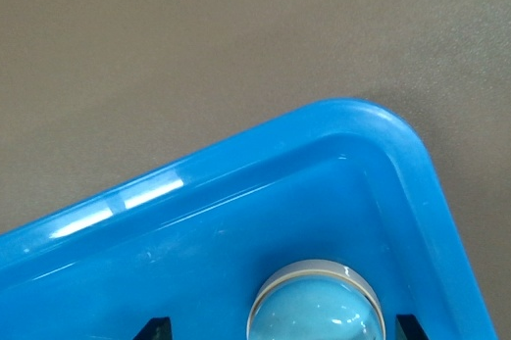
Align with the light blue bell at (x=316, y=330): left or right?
Right
